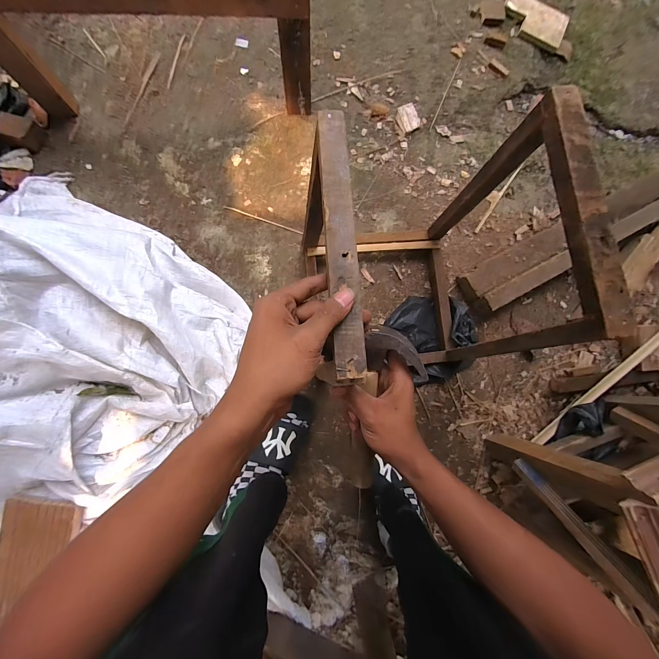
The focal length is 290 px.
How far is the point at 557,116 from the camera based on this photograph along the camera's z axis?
0.29 m

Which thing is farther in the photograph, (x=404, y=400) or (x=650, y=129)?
(x=650, y=129)

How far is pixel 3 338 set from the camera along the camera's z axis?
42.4 centimetres

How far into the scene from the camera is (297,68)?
0.59 meters

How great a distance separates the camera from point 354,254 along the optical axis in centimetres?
26.6

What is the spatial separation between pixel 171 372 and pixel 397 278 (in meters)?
0.49

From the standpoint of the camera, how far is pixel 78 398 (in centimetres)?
49.1

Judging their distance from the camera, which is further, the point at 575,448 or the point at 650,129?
the point at 650,129

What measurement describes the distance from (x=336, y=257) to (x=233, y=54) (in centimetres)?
78.1

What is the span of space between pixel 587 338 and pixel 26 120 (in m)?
1.08

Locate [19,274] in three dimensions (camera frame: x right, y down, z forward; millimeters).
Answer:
(-472, -84, 445)

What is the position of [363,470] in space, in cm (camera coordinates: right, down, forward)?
(6.9, 28.7, 59.3)

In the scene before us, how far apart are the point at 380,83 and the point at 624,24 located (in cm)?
68.6

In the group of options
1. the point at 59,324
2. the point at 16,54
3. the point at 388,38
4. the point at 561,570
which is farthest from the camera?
the point at 388,38

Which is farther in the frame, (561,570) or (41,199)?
(41,199)

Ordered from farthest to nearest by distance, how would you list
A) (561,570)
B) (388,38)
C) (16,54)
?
(388,38), (16,54), (561,570)

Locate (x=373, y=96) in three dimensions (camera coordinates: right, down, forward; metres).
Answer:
(0.107, -0.564, 0.709)

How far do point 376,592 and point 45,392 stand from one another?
70.2 centimetres

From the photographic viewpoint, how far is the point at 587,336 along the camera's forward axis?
290 mm

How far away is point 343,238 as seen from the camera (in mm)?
267

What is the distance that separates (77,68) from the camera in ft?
2.22

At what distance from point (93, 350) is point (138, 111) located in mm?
572

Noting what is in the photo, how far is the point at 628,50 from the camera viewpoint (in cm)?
76.5
